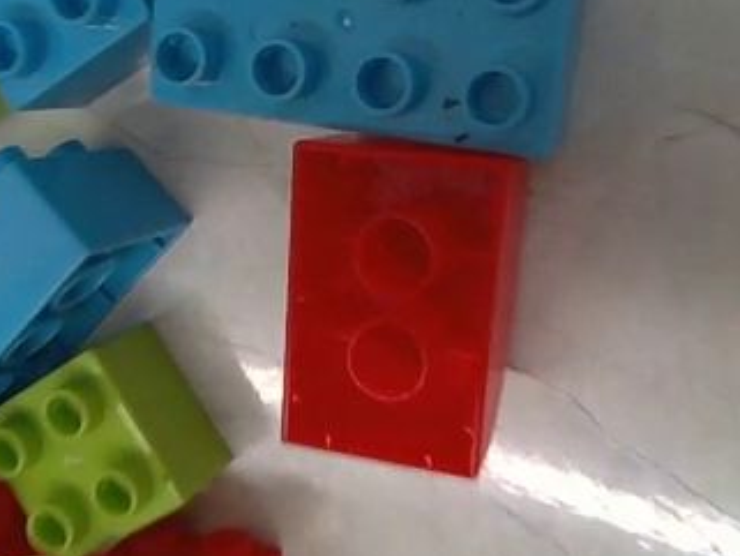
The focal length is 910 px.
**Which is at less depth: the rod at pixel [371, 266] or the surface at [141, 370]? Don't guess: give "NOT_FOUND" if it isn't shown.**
NOT_FOUND

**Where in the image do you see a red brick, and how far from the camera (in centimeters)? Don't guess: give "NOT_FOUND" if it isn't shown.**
[399, 305], 13.4 cm

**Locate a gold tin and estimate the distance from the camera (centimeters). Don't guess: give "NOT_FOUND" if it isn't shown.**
NOT_FOUND

